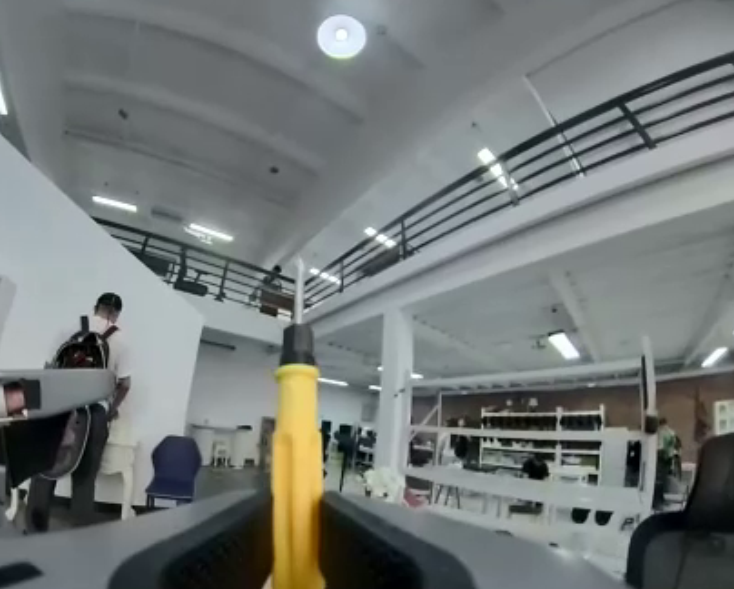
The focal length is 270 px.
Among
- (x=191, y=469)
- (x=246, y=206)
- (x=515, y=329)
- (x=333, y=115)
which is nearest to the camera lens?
(x=191, y=469)

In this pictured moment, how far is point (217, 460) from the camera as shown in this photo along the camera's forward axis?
4.08 metres

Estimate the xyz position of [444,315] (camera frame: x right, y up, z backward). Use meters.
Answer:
(1.091, -0.273, -3.922)

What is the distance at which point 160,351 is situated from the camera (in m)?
2.15

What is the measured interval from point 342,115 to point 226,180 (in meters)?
3.24

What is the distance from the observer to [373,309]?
336.3 centimetres

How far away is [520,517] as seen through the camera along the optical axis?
286.8 cm

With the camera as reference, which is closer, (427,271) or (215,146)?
(427,271)

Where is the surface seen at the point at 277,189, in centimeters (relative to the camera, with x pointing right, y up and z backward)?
(-217.3, 273.7, -672.6)

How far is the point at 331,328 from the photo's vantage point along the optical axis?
396.0cm

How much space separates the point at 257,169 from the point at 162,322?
5131 millimetres

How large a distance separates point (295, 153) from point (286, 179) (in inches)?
29.83

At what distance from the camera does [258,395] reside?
5.26m

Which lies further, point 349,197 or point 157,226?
point 157,226

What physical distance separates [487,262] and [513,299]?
1.22 meters

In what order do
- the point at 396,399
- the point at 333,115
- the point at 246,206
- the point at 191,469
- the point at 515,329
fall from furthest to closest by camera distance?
the point at 246,206
the point at 333,115
the point at 515,329
the point at 396,399
the point at 191,469

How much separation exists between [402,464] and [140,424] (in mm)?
2582

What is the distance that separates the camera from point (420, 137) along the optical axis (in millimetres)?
4208

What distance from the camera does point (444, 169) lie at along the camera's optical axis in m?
6.16

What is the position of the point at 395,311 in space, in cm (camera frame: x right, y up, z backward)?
(31.2, -18.5, -306.3)

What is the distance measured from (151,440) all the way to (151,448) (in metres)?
0.07

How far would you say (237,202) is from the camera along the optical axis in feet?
22.80

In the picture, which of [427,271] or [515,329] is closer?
[427,271]
